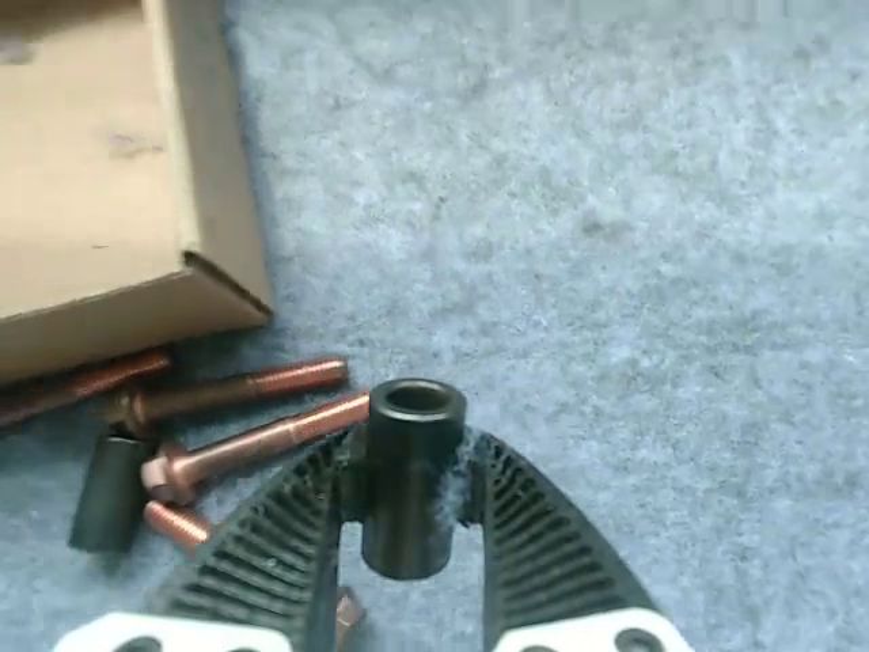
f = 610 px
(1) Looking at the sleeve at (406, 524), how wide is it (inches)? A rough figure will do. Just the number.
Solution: 1
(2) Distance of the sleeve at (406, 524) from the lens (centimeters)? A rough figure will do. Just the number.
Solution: 11
